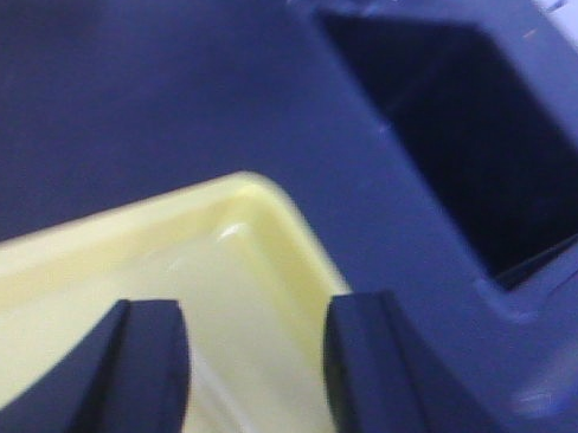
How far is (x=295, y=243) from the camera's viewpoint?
423mm

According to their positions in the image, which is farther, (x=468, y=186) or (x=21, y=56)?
(x=468, y=186)

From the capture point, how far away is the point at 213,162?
461 mm

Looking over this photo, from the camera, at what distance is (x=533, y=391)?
547 mm

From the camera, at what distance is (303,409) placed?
39.0 cm

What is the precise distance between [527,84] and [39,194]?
88.2cm

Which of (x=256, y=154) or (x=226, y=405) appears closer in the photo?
(x=226, y=405)

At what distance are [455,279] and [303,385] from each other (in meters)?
0.230

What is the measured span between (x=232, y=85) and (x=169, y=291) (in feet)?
0.759

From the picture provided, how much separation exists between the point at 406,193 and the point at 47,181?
364 millimetres

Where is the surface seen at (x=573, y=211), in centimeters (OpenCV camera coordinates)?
(46.4, -1.0, 98.6)

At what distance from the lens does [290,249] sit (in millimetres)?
425

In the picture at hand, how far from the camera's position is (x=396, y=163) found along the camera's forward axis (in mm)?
621

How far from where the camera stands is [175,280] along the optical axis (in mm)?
380

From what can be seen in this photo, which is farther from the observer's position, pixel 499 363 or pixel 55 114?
pixel 499 363

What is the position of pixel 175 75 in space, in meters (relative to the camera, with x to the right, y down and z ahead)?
(-0.096, -0.121, 0.490)

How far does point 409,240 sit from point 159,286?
274 millimetres

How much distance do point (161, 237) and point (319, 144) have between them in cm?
23.2

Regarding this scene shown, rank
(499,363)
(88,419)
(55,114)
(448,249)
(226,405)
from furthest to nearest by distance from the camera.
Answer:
(448,249) > (499,363) > (55,114) > (226,405) > (88,419)

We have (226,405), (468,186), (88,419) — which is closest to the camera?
(88,419)

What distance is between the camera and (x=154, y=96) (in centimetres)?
46.0

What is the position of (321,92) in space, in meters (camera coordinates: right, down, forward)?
(0.035, -0.130, 0.611)

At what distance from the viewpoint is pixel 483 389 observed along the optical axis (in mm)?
505
